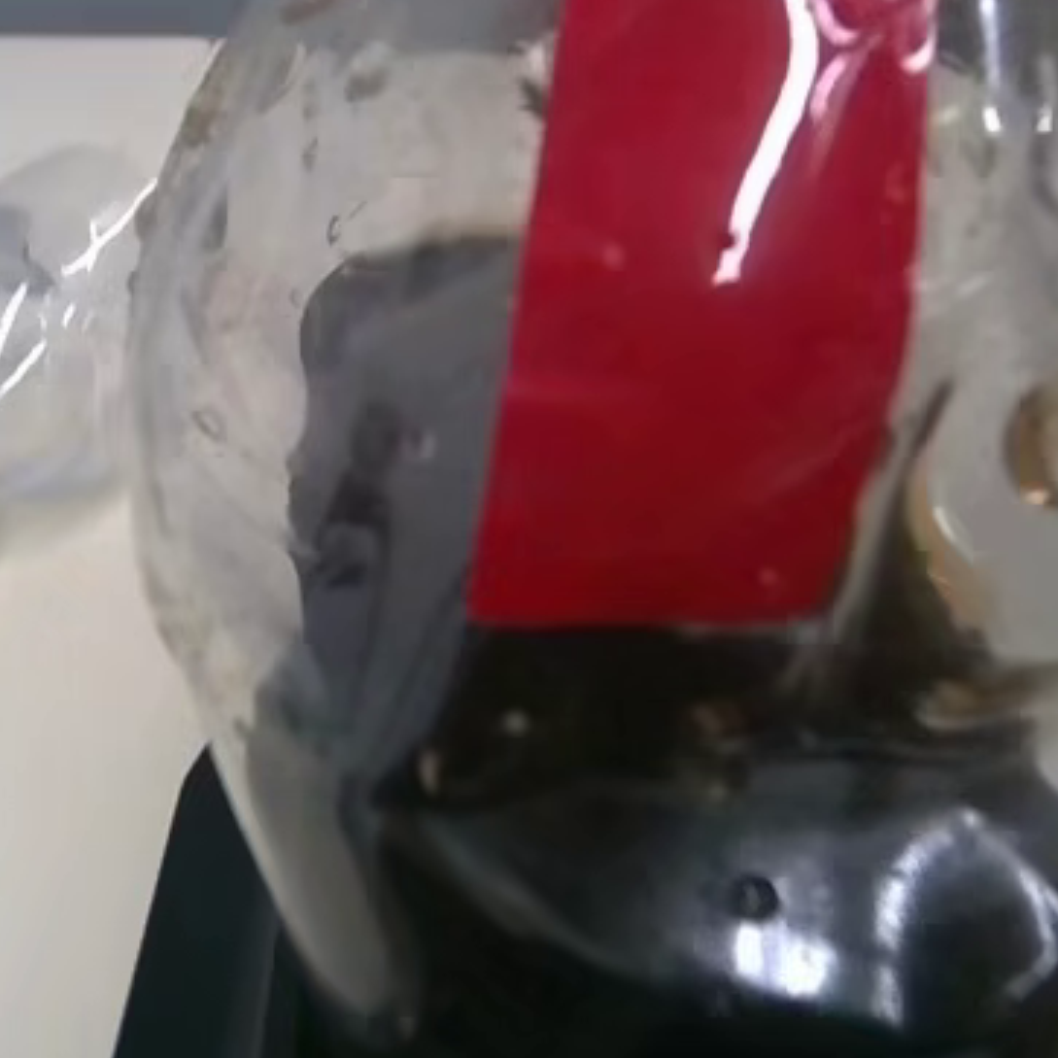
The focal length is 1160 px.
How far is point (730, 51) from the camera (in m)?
0.060
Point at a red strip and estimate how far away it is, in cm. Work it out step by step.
Position in the image: (709, 324)
Opposite edges: (546, 140), (915, 195)
Apparent size = sqrt((915 - 546)**2 + (195 - 140)**2) = 373 px
Physical size ~ 2.0 cm
Depth = focal length * physical size / apparent size = 1160 * 2.0 / 373 = 6.2 cm
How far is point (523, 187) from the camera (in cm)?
6.8
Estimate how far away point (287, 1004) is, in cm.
6.4
